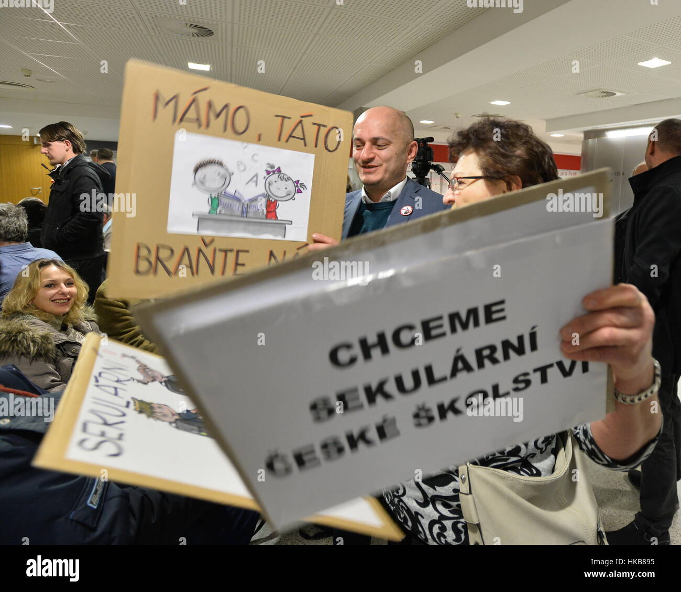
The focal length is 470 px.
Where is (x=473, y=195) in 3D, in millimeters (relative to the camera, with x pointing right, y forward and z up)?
(270, 951, 204)

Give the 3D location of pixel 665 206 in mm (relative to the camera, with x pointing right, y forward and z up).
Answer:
(1350, 1939, 371)

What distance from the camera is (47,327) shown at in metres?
1.91

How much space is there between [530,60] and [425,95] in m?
1.77

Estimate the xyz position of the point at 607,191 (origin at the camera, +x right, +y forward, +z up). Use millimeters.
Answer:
(245, 428, 96)

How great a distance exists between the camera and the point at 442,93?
614 cm

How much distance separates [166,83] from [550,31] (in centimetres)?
411

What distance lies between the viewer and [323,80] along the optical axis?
248 inches

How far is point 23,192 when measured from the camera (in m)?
11.1

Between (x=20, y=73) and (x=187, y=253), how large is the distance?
755 centimetres

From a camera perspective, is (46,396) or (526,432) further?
(46,396)

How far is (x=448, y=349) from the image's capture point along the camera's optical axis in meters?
0.42

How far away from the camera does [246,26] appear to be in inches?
174

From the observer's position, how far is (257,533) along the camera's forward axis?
2082 millimetres

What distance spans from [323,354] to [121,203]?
0.57 metres

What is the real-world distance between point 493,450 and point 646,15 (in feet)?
14.3

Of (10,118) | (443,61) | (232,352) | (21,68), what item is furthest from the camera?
(10,118)

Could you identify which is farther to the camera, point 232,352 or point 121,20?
point 121,20

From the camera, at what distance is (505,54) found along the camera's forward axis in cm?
451

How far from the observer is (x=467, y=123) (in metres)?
9.39

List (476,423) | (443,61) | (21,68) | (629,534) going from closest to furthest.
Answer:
1. (476,423)
2. (629,534)
3. (443,61)
4. (21,68)

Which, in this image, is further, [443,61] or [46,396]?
[443,61]

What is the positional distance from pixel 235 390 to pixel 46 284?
2117 mm
